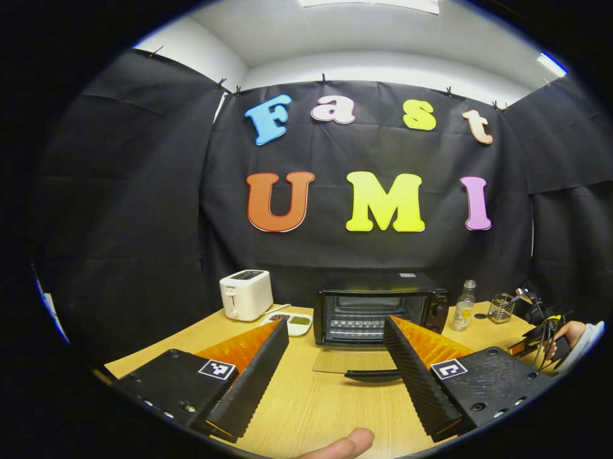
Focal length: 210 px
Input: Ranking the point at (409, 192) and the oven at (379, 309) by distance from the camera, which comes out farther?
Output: The point at (409, 192).
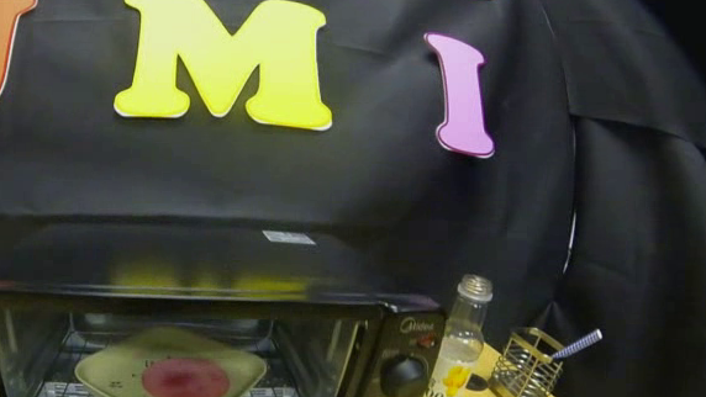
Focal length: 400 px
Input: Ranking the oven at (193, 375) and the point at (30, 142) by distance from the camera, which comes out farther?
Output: The point at (30, 142).
